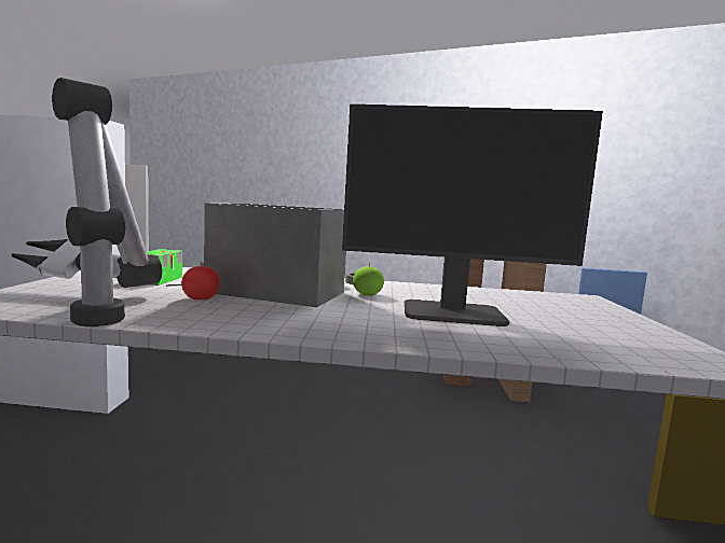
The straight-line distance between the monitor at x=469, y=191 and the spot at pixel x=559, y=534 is 54.3 inches.
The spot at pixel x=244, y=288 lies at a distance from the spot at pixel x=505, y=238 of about 23.9 inches.
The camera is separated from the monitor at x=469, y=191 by 41.2 inches.
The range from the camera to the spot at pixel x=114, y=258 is 40.4 inches.
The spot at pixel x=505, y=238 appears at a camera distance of 41.5 inches.
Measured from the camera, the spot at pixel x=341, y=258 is 47.5 inches away.
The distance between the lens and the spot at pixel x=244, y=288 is 43.7 inches.
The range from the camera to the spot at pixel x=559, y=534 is 67.7 inches.
